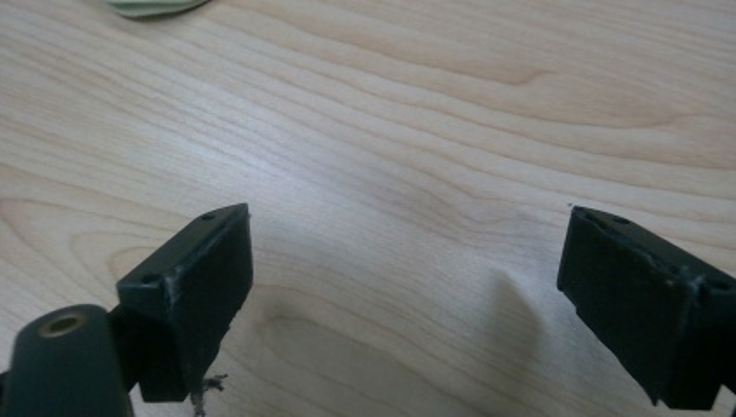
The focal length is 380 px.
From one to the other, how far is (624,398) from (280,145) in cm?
12.8

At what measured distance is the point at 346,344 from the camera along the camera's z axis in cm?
10.5

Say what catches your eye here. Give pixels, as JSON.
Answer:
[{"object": "sock", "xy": [153, 9]}]

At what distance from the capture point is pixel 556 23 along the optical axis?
16.5cm

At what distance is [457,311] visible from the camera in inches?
4.33

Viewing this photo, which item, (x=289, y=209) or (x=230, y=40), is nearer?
(x=289, y=209)

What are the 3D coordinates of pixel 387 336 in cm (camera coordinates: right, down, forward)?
(0.6, 3.6, 10.6)

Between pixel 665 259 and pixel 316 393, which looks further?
pixel 316 393

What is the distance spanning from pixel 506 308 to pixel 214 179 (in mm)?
101

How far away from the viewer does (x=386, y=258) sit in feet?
0.382

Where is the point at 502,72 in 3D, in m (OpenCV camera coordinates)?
(0.054, -0.055, 0.151)

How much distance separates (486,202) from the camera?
12.6 centimetres

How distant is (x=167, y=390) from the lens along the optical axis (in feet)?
0.215

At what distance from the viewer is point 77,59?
0.149 metres

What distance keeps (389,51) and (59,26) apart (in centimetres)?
13.8

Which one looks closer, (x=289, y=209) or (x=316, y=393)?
(x=316, y=393)

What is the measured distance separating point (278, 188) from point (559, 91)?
115 mm

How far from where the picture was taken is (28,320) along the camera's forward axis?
106 mm
